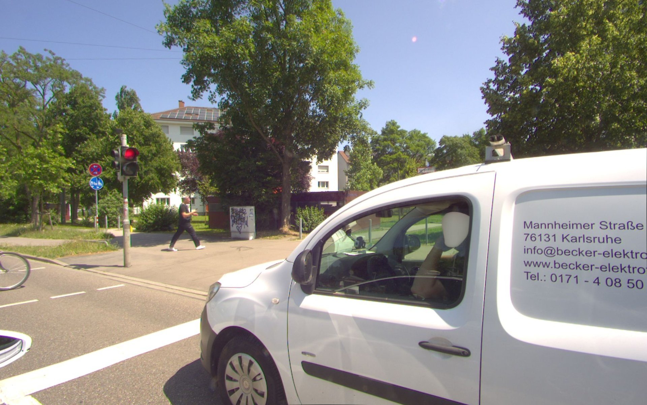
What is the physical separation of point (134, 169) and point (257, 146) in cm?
741

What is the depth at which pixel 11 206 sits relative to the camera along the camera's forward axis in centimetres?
3293

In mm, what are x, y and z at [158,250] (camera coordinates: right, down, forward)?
(-5564, 1367, 11123)

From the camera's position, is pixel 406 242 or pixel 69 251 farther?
pixel 69 251

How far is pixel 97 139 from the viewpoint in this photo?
106 ft

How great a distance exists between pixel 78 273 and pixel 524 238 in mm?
9551

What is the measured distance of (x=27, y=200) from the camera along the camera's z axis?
1312 inches

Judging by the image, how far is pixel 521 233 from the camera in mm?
1492

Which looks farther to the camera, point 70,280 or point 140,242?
point 140,242

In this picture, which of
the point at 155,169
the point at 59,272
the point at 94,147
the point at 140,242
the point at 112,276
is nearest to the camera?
the point at 112,276

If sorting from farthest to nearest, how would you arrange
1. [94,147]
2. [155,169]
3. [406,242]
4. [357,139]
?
[94,147] > [155,169] > [357,139] > [406,242]

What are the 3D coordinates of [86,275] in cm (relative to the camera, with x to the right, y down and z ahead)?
(-557, 152, 776)

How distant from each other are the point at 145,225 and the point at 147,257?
11070 mm

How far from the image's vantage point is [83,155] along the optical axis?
32.9 meters

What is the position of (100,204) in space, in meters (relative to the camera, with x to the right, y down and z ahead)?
(-17.54, -0.33, 25.95)

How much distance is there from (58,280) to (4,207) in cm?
3658

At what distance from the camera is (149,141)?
2920cm

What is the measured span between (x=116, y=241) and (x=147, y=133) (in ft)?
58.6

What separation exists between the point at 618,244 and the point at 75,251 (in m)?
13.1

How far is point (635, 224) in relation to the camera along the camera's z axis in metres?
1.32

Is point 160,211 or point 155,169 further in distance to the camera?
point 155,169

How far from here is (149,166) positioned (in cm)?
2883

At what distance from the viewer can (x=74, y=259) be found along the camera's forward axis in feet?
32.1
